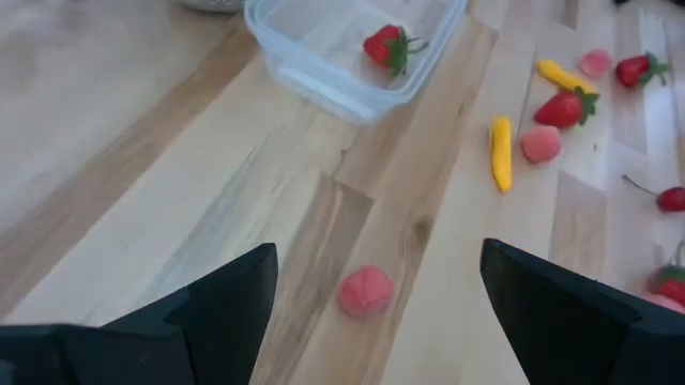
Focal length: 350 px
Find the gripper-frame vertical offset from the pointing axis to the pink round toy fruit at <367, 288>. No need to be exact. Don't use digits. Down: five centimetres.
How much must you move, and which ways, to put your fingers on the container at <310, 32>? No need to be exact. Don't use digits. Left: four centimetres, up: nine centimetres and forward: twenty-three centimetres.
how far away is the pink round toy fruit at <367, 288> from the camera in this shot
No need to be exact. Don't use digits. Eighteen centimetres.
